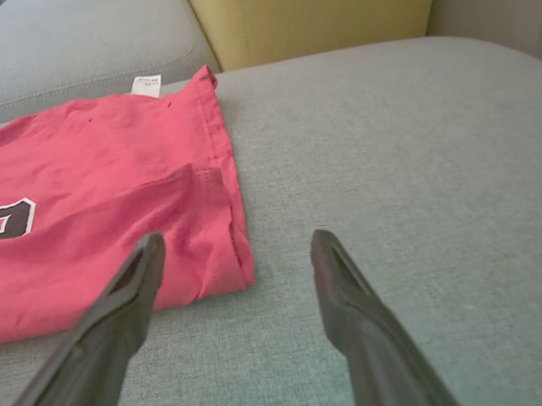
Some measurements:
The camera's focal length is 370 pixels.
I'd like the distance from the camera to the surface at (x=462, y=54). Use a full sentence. The surface at (x=462, y=54) is at a depth of 38.2 centimetres.
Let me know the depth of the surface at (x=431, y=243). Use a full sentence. Along the camera's viewing axis, the surface at (x=431, y=243) is 19.7 centimetres out.
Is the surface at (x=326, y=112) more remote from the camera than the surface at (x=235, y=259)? Yep
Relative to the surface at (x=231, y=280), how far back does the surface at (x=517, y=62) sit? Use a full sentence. How much farther the surface at (x=517, y=62) is than the surface at (x=231, y=280) from the camera: 20.0 centimetres.
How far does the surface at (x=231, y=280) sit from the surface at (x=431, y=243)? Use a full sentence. The estimated distance from the surface at (x=231, y=280) to the surface at (x=431, y=243) is 10.6 centimetres.
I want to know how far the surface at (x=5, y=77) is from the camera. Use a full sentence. Relative to the camera, the surface at (x=5, y=77) sits at a depth of 52.8 centimetres.
